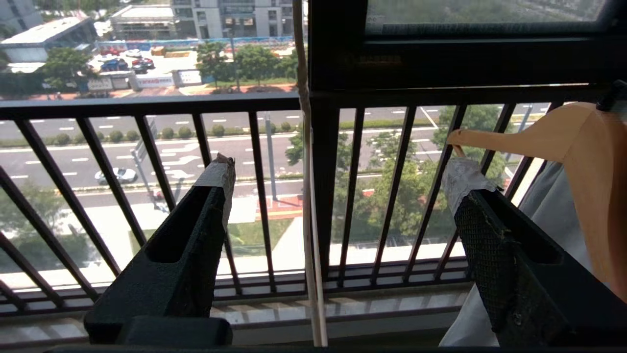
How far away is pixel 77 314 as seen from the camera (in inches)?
45.57
